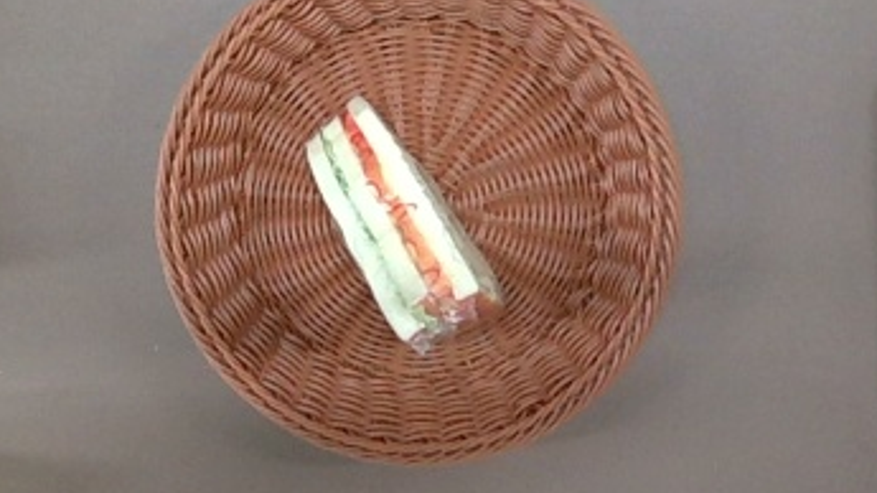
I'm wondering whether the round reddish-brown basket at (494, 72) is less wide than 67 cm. Yes.
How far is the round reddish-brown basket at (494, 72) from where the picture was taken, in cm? It's roughly 57.1 cm from the lens.
